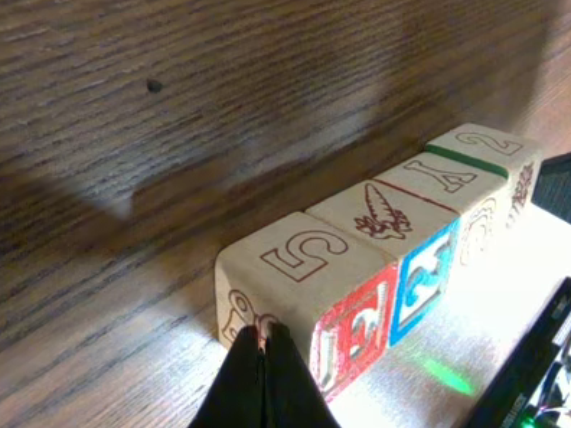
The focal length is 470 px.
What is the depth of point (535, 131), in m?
0.247
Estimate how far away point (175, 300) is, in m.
0.105
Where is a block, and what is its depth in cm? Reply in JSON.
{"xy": [303, 277], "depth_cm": 10.1}
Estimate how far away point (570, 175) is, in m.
0.179
